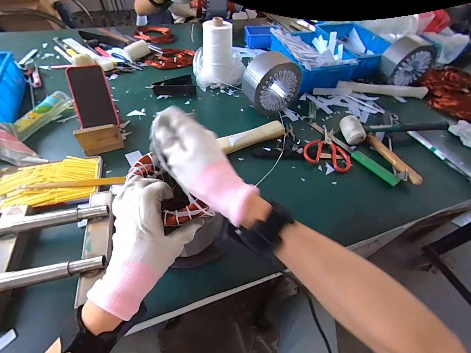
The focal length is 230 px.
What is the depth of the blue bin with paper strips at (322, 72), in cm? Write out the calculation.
Edge pixels: (270, 50), (346, 50)
Physical span across the view ~ 26.1 cm
Span in pixels = 346 - 270 = 76 px
Depth = focal length * physical span / span in pixels = 230 * 26.1 / 76 = 79.0 cm
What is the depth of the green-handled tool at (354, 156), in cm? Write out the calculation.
Edge pixels: (309, 123), (398, 183)
Physical span across the view ~ 27.6 cm
Span in pixels = sqrt((398 - 309)**2 + (183 - 123)**2) = 107 px
Depth = focal length * physical span / span in pixels = 230 * 27.6 / 107 = 59.3 cm
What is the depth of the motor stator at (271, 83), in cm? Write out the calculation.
Edge pixels: (271, 51), (271, 115)
Physical span across the view ~ 17.9 cm
Span in pixels = 115 - 51 = 64 px
Depth = focal length * physical span / span in pixels = 230 * 17.9 / 64 = 64.3 cm
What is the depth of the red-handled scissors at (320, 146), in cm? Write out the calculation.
Edge pixels: (315, 139), (344, 173)
Physical span across the view ~ 11.3 cm
Span in pixels = sqrt((344 - 315)**2 + (173 - 139)**2) = 45 px
Depth = focal length * physical span / span in pixels = 230 * 11.3 / 45 = 57.8 cm
